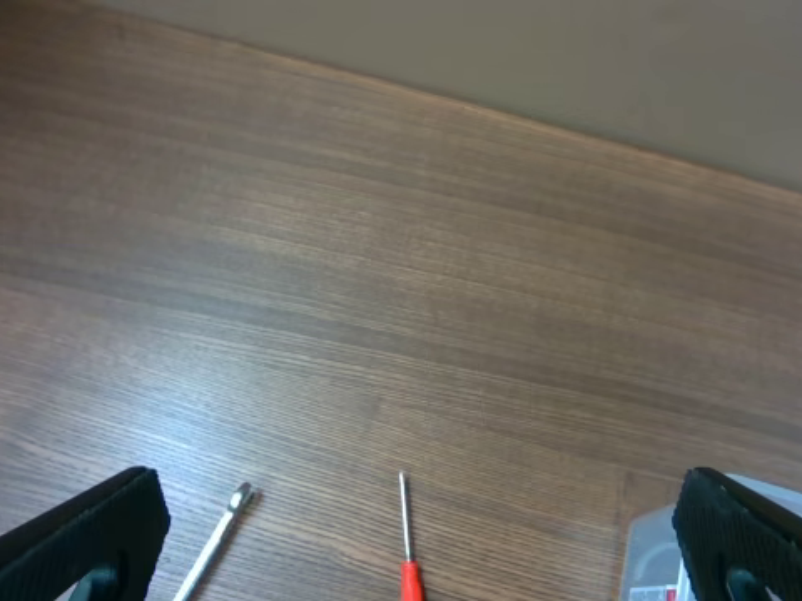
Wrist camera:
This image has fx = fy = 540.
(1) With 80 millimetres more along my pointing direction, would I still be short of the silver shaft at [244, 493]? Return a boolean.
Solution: True
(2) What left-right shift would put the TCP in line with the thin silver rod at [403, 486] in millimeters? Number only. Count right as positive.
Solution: -14
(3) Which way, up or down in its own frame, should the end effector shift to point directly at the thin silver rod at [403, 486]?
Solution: down
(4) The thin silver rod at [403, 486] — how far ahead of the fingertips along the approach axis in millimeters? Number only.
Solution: 178
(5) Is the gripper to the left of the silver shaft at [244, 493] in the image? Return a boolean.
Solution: False
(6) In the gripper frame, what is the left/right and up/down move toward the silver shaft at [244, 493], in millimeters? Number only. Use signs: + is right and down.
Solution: (-108, 171)
